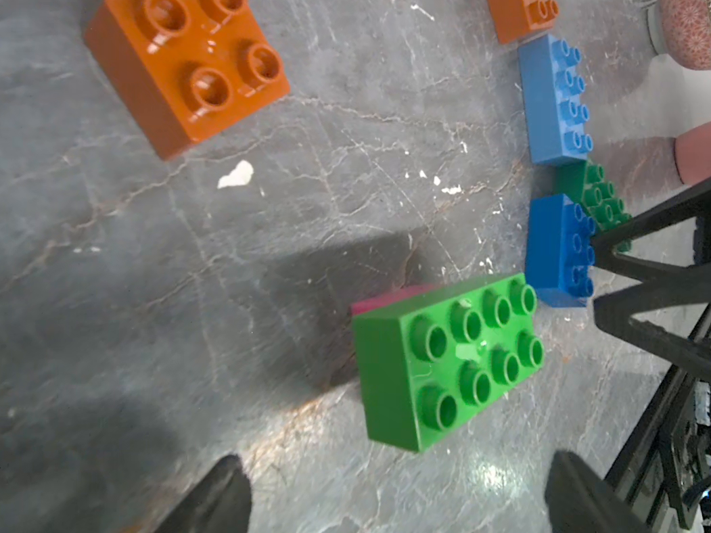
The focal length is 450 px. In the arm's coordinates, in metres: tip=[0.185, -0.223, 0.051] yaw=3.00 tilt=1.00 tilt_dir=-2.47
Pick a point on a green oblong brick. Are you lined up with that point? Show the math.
Green oblong brick: pixel (444, 360)
Going straight down, the gripper lands at: (278, 430)
Gap right in the picture: about 0.024 m
Gap up in the picture: about 0.019 m
Picture right, in the arm's axes = (cos(yaw), sin(yaw)) = (cos(3.00), sin(3.00)) = (-0.990, 0.141)
Picture up, in the arm's axes = (-sin(yaw), cos(yaw)) = (-0.141, -0.990)
Move = gap right * picture right + gap up * picture up = 0.024 * (-0.990, 0.141) + 0.019 * (-0.141, -0.990) = (-0.026, -0.015) m
Goal = tip + move = (0.185, -0.223) + (-0.026, -0.015) = (0.159, -0.238) m
Length of the move = sqrt((-0.026)^2 + (-0.015)^2) = 0.030 m
Lined up (within 0.02 m)? 0.030 >= 0.02, so no
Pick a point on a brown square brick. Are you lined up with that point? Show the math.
Brown square brick: pixel (188, 59)
Going straight down, the gripper lands at: (278, 430)
Gap right in the picture: about -0.039 m
Gap up in the picture: about 0.082 m
Picture right, in the arm's axes = (cos(yaw), sin(yaw)) = (cos(3.00), sin(3.00)) = (-0.990, 0.141)
Picture up, in the arm's axes = (-sin(yaw), cos(yaw)) = (-0.141, -0.990)
Move = gap right * picture right + gap up * picture up = -0.039 * (-0.990, 0.141) + 0.082 * (-0.141, -0.990) = (0.027, -0.087) m
Goal = tip + move = (0.185, -0.223) + (0.027, -0.087) = (0.212, -0.310) m
Length of the move = sqrt(0.027^2 + (-0.087)^2) = 0.091 m
Lined up (within 0.02 m)? 0.091 >= 0.02, so no
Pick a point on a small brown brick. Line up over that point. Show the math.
Small brown brick: pixel (521, 1)
Going straight down, the gripper lands at: (278, 430)
Gap right in the picture: about 0.120 m
Gap up in the picture: about 0.173 m
Picture right, in the arm's axes = (cos(yaw), sin(yaw)) = (cos(3.00), sin(3.00)) = (-0.990, 0.141)
Picture up, in the arm's axes = (-sin(yaw), cos(yaw)) = (-0.141, -0.990)
Move = gap right * picture right + gap up * picture up = 0.120 * (-0.990, 0.141) + 0.173 * (-0.141, -0.990) = (-0.143, -0.154) m
Goal = tip + move = (0.185, -0.223) + (-0.143, -0.154) = (0.042, -0.377) m
Length of the move = sqrt((-0.143)^2 + (-0.154)^2) = 0.210 m
Already lined up (within 0.02 m)? 0.210 >= 0.02, so no
